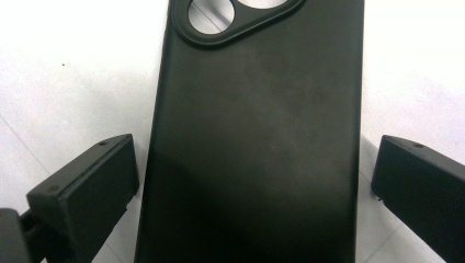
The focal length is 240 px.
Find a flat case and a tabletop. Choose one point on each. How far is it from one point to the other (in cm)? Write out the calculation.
Flat case: at (252, 143), depth ≈ 8.6 cm
Tabletop: at (65, 70), depth ≈ 10.1 cm
Offset across the image ≈ 8.4 cm
Depth offset = 10.1 − 8.6 = 1.5 cm
Straight-line distance = √(offset across the image² + depth offset²) = √(8.4² + 1.5²) = 8.5 cm
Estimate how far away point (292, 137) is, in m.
0.086
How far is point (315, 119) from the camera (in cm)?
8.7
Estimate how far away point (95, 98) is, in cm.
9.9
